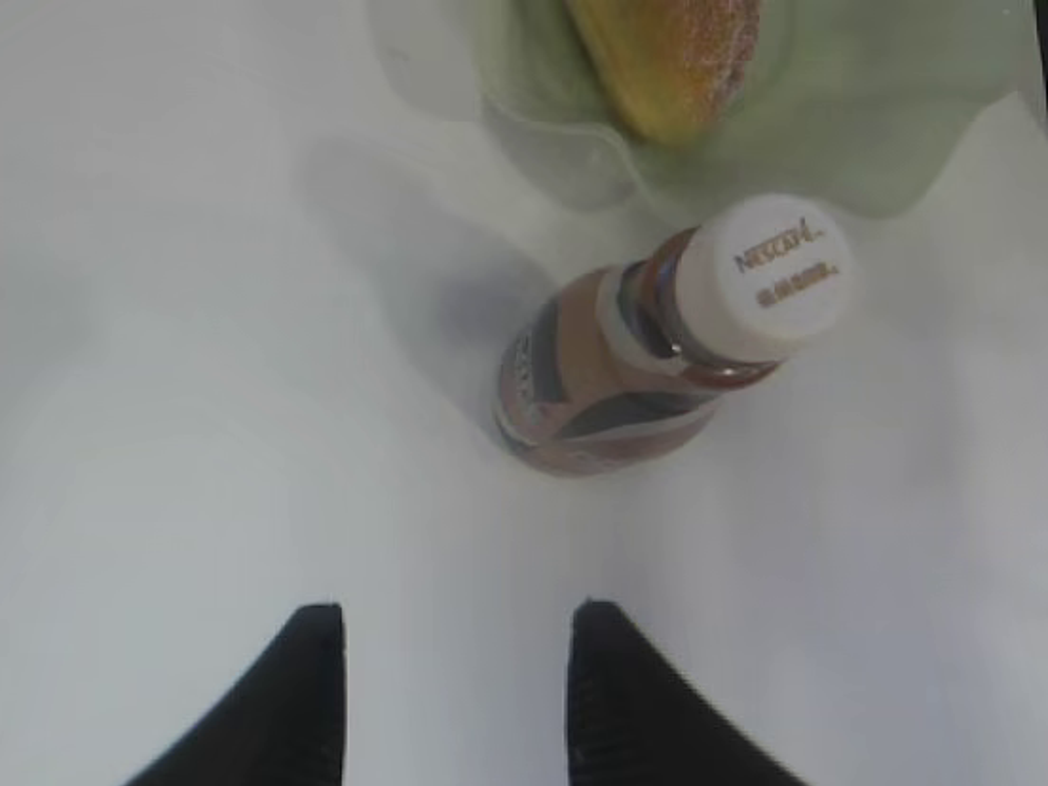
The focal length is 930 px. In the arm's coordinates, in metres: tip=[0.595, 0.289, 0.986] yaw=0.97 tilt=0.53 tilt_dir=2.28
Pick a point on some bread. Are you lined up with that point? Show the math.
Bread: at (671, 57)
Going straight down, the gripper lands at: (356, 601)
Offset right in the picture ≈ 0.097 m
Offset up in the picture ≈ 0.182 m
Picture right, in the arm's axes = (cos(yaw), sin(yaw)) = (cos(0.97), sin(0.97)) = (0.565, 0.825)
Picture up, in the arm's axes = (-sin(yaw), cos(yaw)) = (-0.825, 0.565)
Move = offset right * picture right + offset up * picture up = 0.097 * (0.565, 0.825) + 0.182 * (-0.825, 0.565) = (-0.095, 0.183) m
Goal = tip + move = (0.595, 0.289) + (-0.095, 0.183) = (0.500, 0.472) m
Length of the move = sqrt((-0.095)^2 + 0.183^2) = 0.206 m
Lined up (within 0.02 m)? 0.206 >= 0.02, so no
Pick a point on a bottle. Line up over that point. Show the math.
Bottle: at (623, 365)
Going straight down, the gripper lands at: (356, 601)
Offset right in the picture ≈ 0.057 m
Offset up in the picture ≈ 0.063 m
Picture right, in the arm's axes = (cos(yaw), sin(yaw)) = (cos(0.97), sin(0.97)) = (0.565, 0.825)
Picture up, in the arm's axes = (-sin(yaw), cos(yaw)) = (-0.825, 0.565)
Move = offset right * picture right + offset up * picture up = 0.057 * (0.565, 0.825) + 0.063 * (-0.825, 0.565) = (-0.020, 0.083) m
Goal = tip + move = (0.595, 0.289) + (-0.020, 0.083) = (0.575, 0.372) m
Length of the move = sqrt((-0.020)^2 + 0.083^2) = 0.085 m
Lined up to begin with (within 0.02 m)? 0.085 >= 0.02, so no
